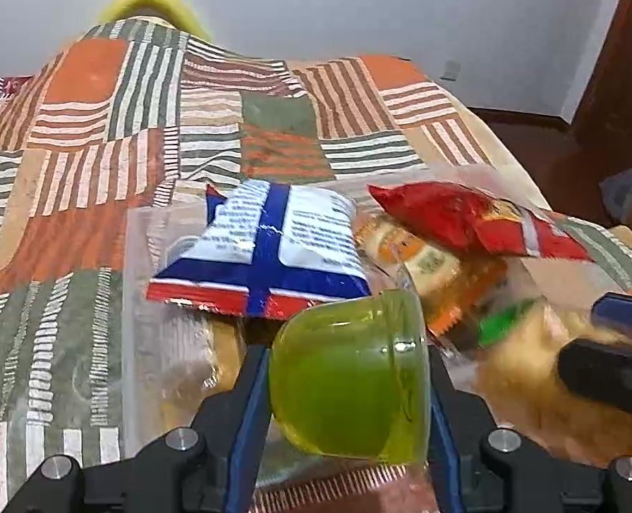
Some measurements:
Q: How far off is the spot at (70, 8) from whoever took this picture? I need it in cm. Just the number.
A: 111.9
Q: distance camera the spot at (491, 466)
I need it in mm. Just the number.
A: 71
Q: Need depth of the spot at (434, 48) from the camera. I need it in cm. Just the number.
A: 166.0
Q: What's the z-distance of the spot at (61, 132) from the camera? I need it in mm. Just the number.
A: 504
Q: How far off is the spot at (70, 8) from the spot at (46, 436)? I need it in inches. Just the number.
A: 58.2
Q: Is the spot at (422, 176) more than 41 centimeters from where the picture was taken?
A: Yes.
